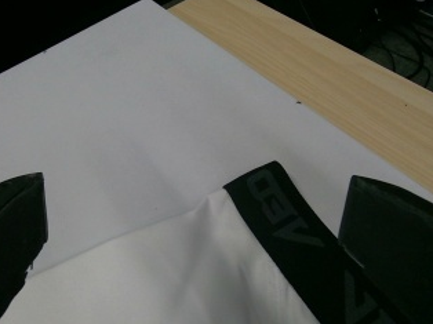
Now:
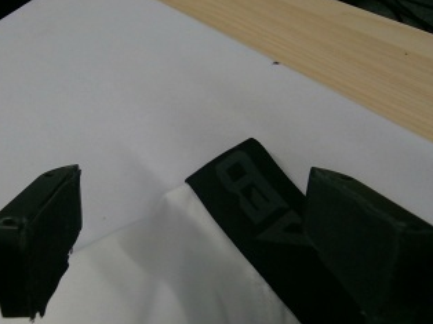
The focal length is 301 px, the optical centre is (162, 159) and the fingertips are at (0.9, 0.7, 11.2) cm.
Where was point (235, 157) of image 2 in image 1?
[262, 174]
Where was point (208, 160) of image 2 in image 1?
[241, 173]
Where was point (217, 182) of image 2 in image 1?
[247, 191]
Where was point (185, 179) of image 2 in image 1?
[223, 186]
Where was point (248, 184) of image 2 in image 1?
[270, 194]
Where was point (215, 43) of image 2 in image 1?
[251, 80]
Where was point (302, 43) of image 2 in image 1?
[322, 86]
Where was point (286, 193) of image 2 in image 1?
[297, 204]
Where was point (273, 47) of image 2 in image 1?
[297, 86]
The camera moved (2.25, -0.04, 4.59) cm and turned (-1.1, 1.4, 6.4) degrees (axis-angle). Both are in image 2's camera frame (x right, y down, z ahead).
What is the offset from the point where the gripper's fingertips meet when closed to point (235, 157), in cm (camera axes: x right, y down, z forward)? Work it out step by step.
Match in image 1: (262, 174)
Lens distortion: small
Without the rotation = (262, 174) rotated by (1.1, -1.4, -6.4) degrees = (255, 157)
Disparity in x = 255 - 235 = 20 px
Pixels from centre = 255 - 162 = 93 px
Depth = (focal length * move right - pixels from centre * move ahead) / disparity = (301 * 2.25 - 93 * 4.59) / 20 = (677.25 - 426.87) / 20 = 250.38 / 20 = 12.5 cm
Right of the camera = (x - centre x) * depth / focal length = (235 - 162) * 12.5 / 301 = 3.0 cm
Down from the camera = (y - centre y) * depth / focal length = (157 - 159) * 12.5 / 301 = -0.1 cm
From the fingertips = (right, down, depth) - fingertips = (3.0, -0.1, 12.5) - (0.9, 0.7, 11.2) = (2.1, -0.8, 1.3) cm
Would closing now pinch that exact spot? maybe
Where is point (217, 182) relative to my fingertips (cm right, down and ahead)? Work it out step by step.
Match in image 1: (247, 191)
Lens distortion: small
Without the rotation = (247, 191) rotated by (1.1, -1.4, -6.4) degrees = (242, 176)
Disparity in x = 242 - 217 = 25 px
Pixels from centre = 242 - 162 = 80 px
Depth = (focal length * move right - pixels from centre * move ahead) / disparity = (301 * 2.25 - 80 * 4.59) / 25 = (677.25 - 367.2) / 25 = 310.05 / 25 = 12.4 cm
Right of the camera = (x - centre x) * depth / focal length = (217 - 162) * 12.4 / 301 = 2.3 cm
Down from the camera = (y - centre y) * depth / focal length = (182 - 159) * 12.4 / 301 = 0.9 cm
From the fingertips = (right, down, depth) - fingertips = (2.3, 0.9, 12.4) - (0.9, 0.7, 11.2) = (1.4, 0.2, 1.2) cm
Would closing now pinch that exact spot? maybe
